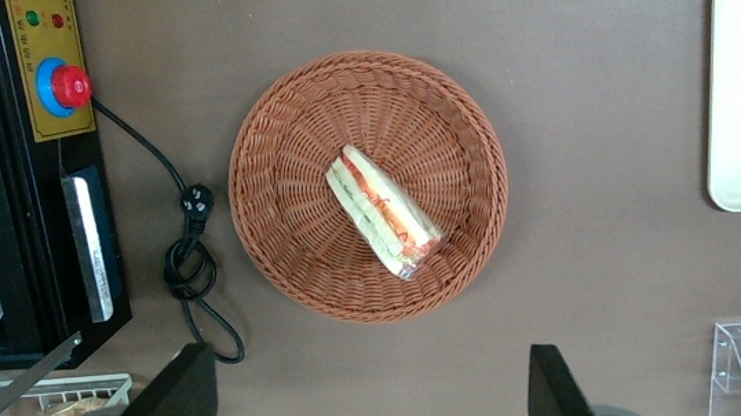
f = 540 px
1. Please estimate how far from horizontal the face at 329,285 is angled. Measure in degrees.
53
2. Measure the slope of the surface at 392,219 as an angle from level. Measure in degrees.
46
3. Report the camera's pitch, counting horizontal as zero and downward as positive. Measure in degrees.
74
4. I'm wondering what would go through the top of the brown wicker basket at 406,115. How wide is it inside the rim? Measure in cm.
27.5
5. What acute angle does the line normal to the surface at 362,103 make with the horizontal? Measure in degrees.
88
